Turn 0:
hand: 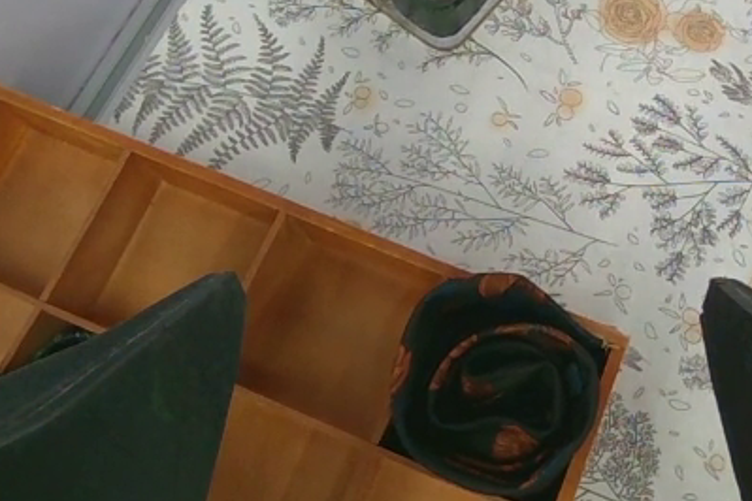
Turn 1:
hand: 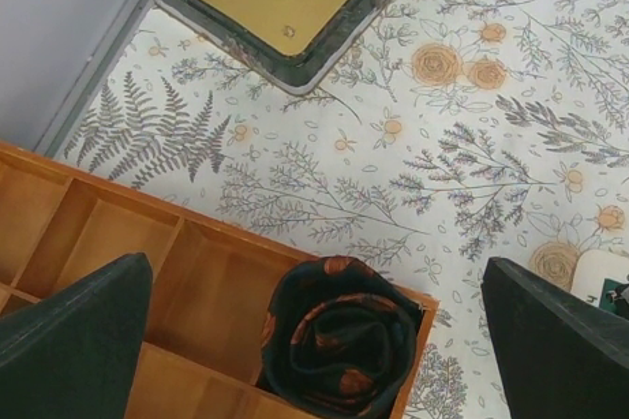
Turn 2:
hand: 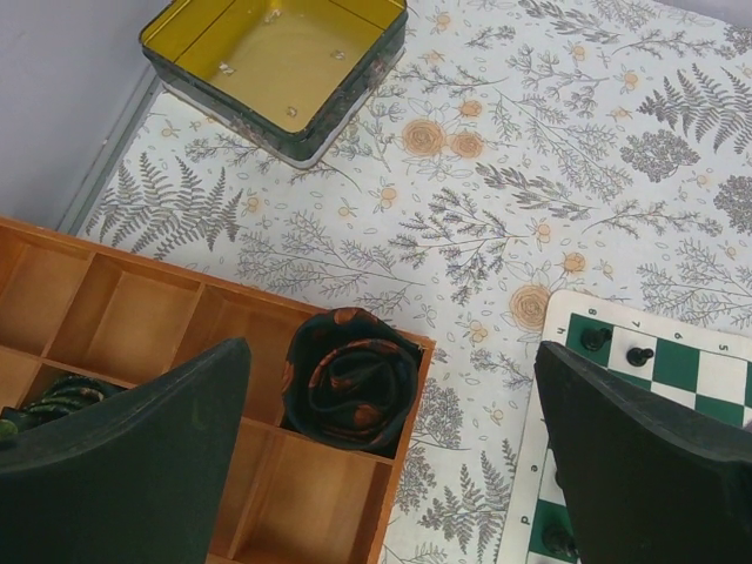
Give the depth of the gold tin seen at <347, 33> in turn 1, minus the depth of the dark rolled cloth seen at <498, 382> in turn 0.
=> 10.4 centimeters
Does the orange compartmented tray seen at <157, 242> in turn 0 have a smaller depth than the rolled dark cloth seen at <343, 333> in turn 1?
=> no
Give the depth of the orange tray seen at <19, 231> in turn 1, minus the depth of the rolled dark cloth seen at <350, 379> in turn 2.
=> 8.5 centimeters
